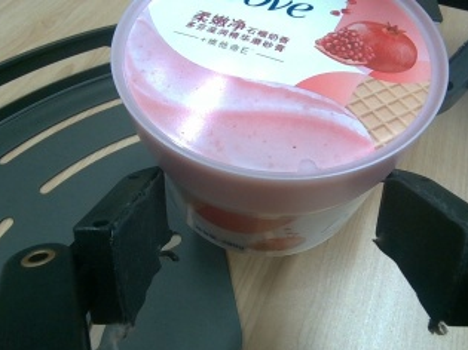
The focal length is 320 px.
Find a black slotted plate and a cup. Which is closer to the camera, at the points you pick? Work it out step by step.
Black slotted plate: pixel (187, 321), depth ≈ 15.6 cm
Cup: pixel (281, 92), depth ≈ 7.5 cm
Comparison: 7.5 < 15.6
Closer: cup
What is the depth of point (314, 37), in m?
0.08
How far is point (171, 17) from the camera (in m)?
0.09
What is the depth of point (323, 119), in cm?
7.2
